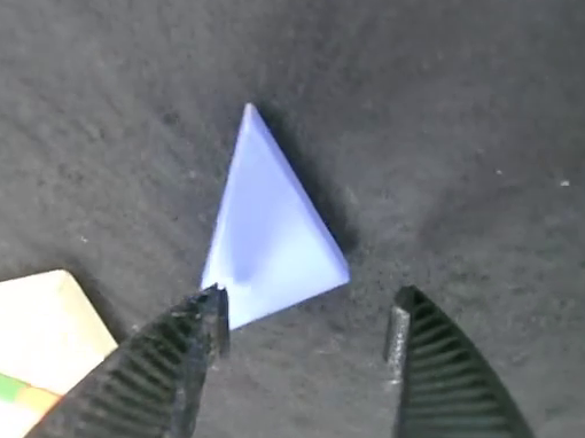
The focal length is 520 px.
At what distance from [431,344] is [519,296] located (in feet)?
0.159

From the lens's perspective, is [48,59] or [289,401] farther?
[289,401]

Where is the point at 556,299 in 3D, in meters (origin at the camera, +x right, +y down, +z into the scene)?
(0.069, 0.021, 0.141)

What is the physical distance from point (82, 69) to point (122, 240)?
0.042 meters

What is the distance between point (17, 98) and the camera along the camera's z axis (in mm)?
107

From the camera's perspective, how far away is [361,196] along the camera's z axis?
0.401 feet

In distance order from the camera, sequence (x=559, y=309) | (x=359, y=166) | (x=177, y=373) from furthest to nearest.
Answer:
(x=559, y=309) > (x=359, y=166) > (x=177, y=373)

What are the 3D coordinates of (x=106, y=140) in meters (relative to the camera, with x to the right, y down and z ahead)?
(-0.041, -0.017, 0.113)

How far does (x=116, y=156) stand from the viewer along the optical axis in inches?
4.53

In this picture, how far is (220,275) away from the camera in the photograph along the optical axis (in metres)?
0.126

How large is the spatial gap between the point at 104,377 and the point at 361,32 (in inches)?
3.20

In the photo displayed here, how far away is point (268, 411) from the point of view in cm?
16.3

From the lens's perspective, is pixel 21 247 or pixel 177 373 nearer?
pixel 177 373

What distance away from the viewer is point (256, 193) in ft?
0.374

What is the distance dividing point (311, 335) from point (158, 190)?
0.060 metres

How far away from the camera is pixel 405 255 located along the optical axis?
0.431 ft

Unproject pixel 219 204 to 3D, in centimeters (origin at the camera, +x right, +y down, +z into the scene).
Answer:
(-1.7, -0.3, 12.2)

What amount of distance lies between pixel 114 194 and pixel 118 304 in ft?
0.114

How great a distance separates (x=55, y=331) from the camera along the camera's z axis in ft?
0.455

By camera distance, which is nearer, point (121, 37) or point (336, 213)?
point (121, 37)

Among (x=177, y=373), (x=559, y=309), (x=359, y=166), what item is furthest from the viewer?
(x=559, y=309)

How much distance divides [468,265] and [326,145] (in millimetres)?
50

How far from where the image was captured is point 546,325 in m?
0.145
